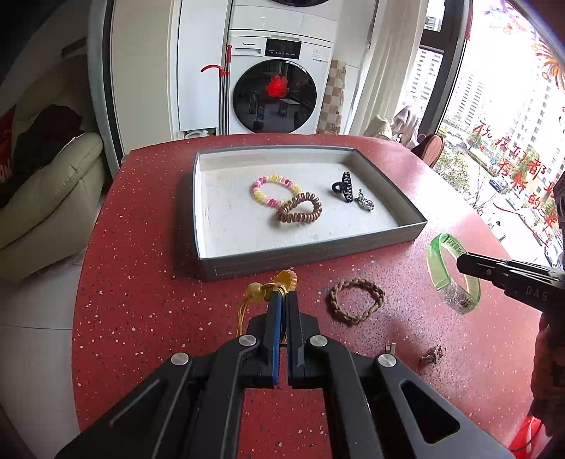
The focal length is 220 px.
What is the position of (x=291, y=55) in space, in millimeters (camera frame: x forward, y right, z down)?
(864, 38, -1008)

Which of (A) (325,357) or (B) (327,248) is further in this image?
(B) (327,248)

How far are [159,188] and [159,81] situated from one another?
0.70 m

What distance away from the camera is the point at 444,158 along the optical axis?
344.3cm

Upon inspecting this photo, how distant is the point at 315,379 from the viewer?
6.4 centimetres

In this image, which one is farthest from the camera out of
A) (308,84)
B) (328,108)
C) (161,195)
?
(328,108)

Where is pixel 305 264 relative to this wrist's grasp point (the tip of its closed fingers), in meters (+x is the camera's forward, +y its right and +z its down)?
(0.098, 0.023, -0.010)

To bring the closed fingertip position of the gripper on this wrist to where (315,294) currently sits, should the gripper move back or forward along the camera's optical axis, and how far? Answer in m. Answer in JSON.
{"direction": "forward", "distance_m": 0.075}

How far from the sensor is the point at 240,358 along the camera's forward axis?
0.07 metres

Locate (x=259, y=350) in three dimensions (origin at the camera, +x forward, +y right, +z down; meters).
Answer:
(0.076, -0.010, 0.041)

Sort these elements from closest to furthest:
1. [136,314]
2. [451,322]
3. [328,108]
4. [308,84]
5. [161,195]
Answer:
[136,314]
[451,322]
[161,195]
[308,84]
[328,108]

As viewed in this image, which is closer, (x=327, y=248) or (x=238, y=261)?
(x=238, y=261)

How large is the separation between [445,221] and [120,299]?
511 mm

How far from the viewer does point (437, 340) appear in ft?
0.59

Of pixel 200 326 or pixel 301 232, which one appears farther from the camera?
pixel 301 232

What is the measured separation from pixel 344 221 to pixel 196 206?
184mm

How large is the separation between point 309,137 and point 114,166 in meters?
0.94

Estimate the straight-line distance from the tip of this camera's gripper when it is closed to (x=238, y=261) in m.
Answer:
0.07

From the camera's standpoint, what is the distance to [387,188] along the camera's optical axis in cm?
32.3

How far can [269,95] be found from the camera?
102.8 centimetres

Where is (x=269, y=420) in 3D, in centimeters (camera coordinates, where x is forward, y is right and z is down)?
(12.5, -1.2, 13.7)

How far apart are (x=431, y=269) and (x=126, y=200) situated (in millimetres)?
384

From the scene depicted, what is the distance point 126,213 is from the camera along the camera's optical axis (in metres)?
0.25

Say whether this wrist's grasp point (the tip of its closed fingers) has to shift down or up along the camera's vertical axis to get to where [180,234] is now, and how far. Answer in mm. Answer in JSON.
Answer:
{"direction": "up", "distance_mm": 43}

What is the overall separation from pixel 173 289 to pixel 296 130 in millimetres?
1316

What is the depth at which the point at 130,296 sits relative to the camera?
0.17 meters

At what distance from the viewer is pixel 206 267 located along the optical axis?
7.10 inches
